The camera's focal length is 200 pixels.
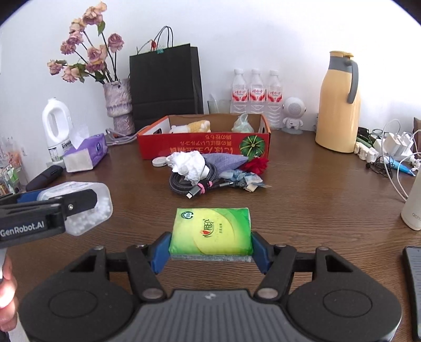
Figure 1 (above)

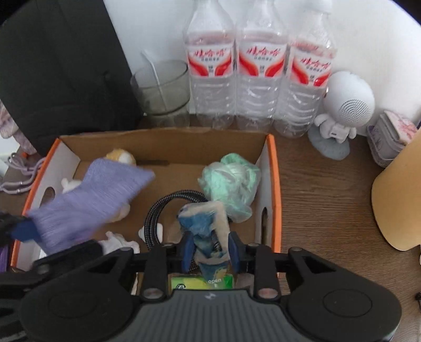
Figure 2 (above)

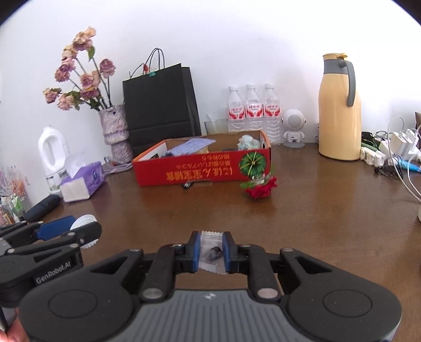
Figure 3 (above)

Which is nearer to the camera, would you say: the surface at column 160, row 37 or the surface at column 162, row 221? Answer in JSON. {"answer": "surface at column 162, row 221"}
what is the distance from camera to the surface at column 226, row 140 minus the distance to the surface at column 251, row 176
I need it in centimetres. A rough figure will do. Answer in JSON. {"answer_cm": 19}
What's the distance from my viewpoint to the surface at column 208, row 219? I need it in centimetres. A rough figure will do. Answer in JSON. {"answer_cm": 31}
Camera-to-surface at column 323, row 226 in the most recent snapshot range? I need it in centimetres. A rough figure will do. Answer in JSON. {"answer_cm": 25}
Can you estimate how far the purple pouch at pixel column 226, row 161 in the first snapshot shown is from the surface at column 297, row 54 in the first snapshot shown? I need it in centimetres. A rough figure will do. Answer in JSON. {"answer_cm": 55}
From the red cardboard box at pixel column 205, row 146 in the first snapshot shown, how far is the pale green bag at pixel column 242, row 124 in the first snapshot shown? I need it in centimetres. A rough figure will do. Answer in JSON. {"answer_cm": 18}
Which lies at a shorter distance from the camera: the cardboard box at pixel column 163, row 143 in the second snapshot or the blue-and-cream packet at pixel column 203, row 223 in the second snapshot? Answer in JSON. {"answer": "blue-and-cream packet"}
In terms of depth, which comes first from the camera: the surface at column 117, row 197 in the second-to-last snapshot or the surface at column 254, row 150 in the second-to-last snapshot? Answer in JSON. {"answer": "surface at column 117, row 197 in the second-to-last snapshot"}
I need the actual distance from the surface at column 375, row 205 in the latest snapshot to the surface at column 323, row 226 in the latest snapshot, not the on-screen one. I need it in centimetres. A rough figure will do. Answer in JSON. {"answer_cm": 13}
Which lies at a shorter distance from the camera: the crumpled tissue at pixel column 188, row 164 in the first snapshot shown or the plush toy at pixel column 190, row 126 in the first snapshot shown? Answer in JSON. {"answer": "crumpled tissue"}
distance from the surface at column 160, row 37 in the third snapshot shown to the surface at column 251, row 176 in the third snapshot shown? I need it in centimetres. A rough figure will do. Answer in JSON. {"answer_cm": 65}
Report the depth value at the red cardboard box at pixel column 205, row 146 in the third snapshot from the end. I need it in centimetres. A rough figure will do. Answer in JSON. {"answer_cm": 44}
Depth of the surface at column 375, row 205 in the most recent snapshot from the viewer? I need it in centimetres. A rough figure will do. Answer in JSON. {"answer_cm": 26}
